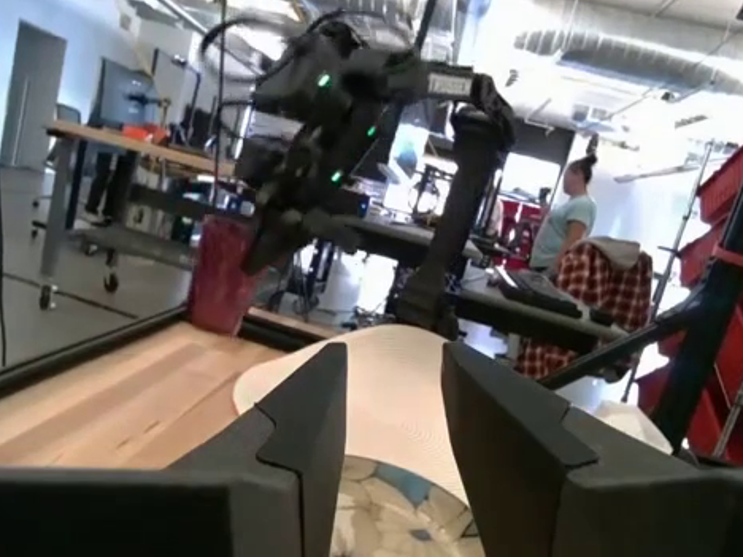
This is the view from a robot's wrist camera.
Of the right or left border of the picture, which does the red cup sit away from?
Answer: Right
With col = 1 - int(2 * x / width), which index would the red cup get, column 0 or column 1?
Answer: Column 1
